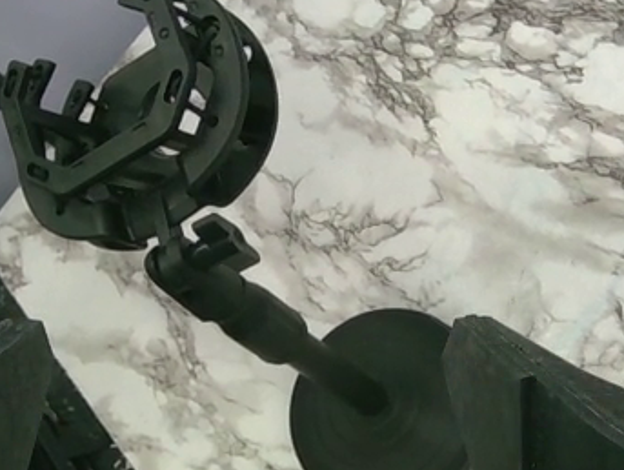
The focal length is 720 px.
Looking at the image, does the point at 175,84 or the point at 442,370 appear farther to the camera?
the point at 442,370

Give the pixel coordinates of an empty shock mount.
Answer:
(144, 112)

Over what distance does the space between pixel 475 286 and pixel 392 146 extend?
0.392 feet

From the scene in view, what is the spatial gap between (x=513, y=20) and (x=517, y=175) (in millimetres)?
117

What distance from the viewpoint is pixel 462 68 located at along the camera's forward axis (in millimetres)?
466

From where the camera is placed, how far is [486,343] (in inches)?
4.99

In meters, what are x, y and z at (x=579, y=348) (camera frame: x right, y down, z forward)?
(0.128, 0.055, 0.349)

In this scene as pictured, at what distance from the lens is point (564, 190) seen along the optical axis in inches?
15.39

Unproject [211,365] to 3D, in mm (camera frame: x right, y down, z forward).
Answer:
(-65, 84, 459)

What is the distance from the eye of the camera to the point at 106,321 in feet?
1.730

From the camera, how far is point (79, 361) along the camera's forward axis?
0.522 meters

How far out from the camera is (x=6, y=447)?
124 millimetres

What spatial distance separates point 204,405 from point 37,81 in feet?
0.795

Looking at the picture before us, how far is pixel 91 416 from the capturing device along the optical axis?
493 millimetres

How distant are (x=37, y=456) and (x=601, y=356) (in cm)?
37.4

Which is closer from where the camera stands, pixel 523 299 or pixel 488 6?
pixel 523 299

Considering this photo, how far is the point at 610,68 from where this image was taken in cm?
41.2

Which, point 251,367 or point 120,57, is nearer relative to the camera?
point 251,367
